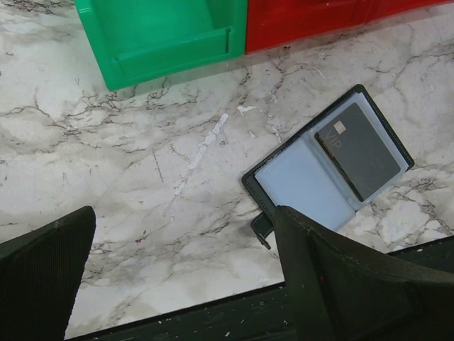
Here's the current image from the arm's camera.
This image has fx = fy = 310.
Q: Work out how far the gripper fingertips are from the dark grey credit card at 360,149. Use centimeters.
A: 22.8 centimeters from the fingertips.
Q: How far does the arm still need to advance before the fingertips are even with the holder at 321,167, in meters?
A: Approximately 0.116 meters.
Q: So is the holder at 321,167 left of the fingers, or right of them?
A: Easy: right.
